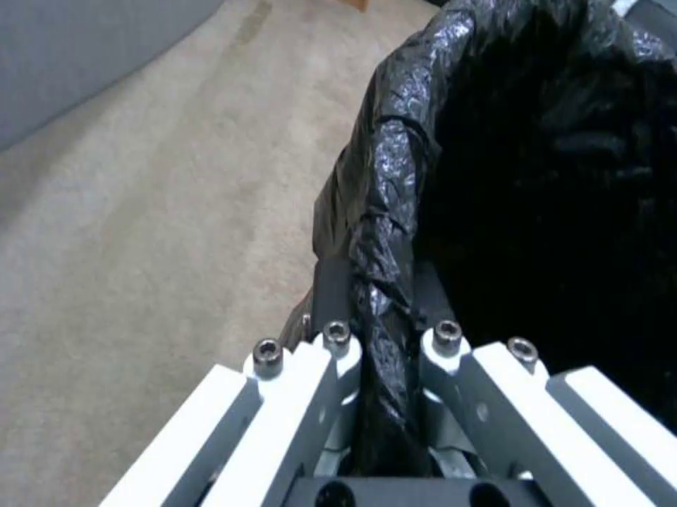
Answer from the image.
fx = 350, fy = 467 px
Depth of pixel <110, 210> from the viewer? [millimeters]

Roughly 512 mm from the viewpoint.

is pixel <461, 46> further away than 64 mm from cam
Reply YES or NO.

YES

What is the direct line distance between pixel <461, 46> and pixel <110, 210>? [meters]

Best guess: 0.547 m.

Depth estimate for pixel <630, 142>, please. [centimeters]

Approximately 16.6 cm.

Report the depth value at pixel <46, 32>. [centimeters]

Looks like 51.0 cm.

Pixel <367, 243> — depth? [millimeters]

It's 101 mm away.

